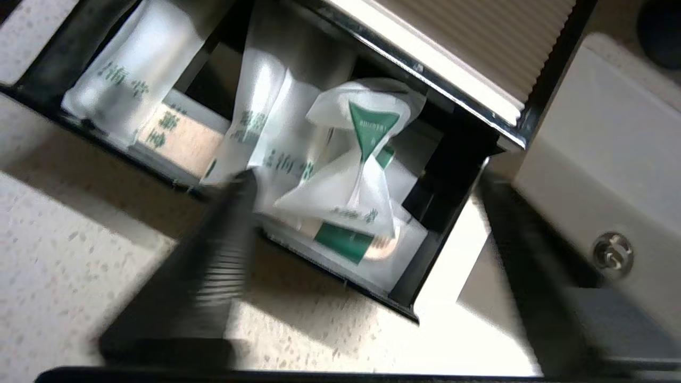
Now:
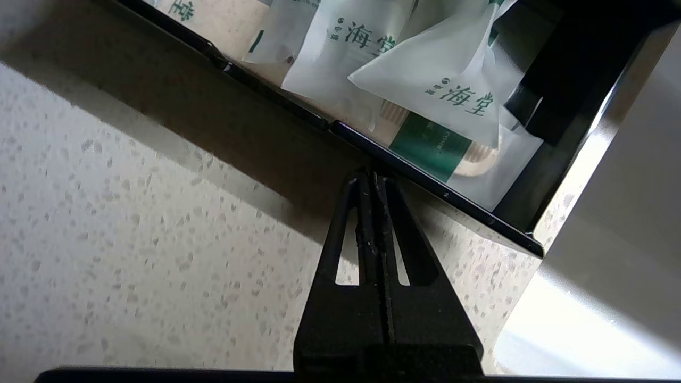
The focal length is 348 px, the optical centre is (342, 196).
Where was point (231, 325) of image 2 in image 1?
out of view
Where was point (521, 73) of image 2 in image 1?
[415, 178]
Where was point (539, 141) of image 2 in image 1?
[426, 232]
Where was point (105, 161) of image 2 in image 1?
[88, 248]
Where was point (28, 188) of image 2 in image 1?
[19, 273]
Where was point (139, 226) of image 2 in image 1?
[113, 302]
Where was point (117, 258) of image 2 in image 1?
[93, 329]
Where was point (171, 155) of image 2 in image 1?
[143, 242]
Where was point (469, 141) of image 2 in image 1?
[372, 234]
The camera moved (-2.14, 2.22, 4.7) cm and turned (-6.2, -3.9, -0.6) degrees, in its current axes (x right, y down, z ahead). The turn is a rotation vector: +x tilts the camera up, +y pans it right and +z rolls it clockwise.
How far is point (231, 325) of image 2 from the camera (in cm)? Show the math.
Match in image 1: out of view, so can't triangulate
Depth ≈ 16.4 cm
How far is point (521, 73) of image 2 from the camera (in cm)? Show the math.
Match in image 1: (415, 178)
Lens distortion: small
Corrected for the turn = (415, 178) rotated by (6.2, 3.9, 0.6) degrees = (442, 140)
Parallax in x = 442 − 521 = -79 px
Pixels from centre = 442 − 342 = 100 px
Depth = (focal length × move right − pixels from centre × move ahead) ÷ parallax = (348 × (-2.14) − 100 × 4.7) ÷ (-79) = (-744.72 − 470) ÷ (-79) = -1214.72 ÷ (-79) = 15.4 cm
